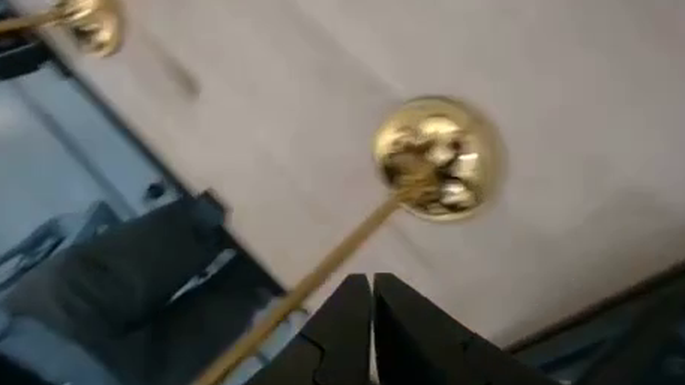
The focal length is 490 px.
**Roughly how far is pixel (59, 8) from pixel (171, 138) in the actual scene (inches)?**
5.0

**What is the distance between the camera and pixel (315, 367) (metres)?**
0.063

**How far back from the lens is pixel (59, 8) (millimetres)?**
355

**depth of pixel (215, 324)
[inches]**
31.8

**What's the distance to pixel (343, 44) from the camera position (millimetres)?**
249

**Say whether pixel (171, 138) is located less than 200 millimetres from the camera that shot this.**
no

